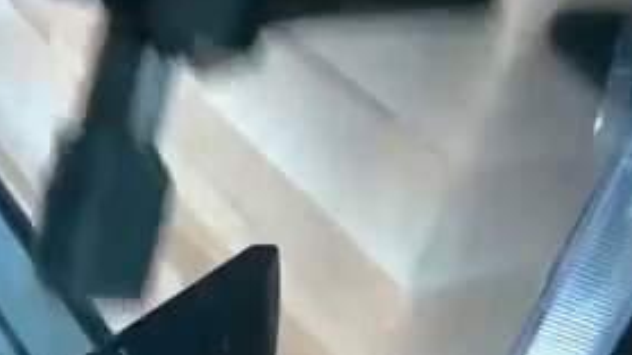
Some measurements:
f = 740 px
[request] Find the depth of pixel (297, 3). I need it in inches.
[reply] 6.5 inches
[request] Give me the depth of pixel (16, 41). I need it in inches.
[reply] 15.2 inches
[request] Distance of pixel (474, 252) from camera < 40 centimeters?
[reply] Yes
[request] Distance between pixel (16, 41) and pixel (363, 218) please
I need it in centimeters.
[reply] 23.6 centimeters
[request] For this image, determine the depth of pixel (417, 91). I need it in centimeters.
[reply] 21.9 centimeters
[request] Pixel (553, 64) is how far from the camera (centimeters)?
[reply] 18.7 centimeters
